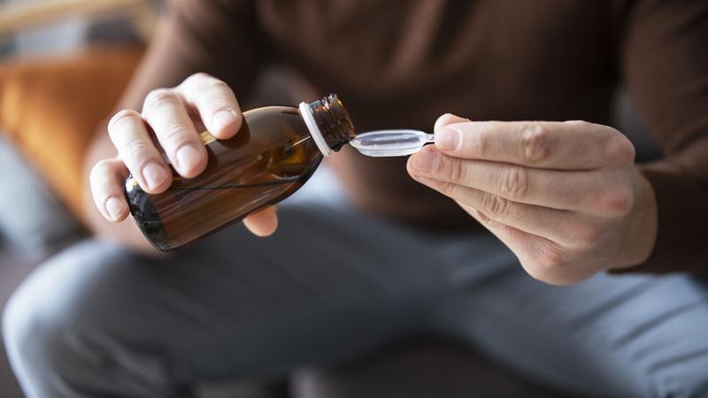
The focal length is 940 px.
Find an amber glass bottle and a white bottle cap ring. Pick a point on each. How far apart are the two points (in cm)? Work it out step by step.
Amber glass bottle: at (242, 172), depth ≈ 47.3 cm
White bottle cap ring: at (314, 128), depth ≈ 46.7 cm
Difference in the image plane ≈ 4.3 cm
Depth difference = 47.3 - 46.7 = 0.6 cm
Straight-line distance = √(difference in the image plane² + depth difference²) = √(4.3² + 0.6²) = 4.3 cm
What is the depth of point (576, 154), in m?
0.44
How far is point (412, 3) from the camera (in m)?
0.67
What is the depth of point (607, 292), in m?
0.64
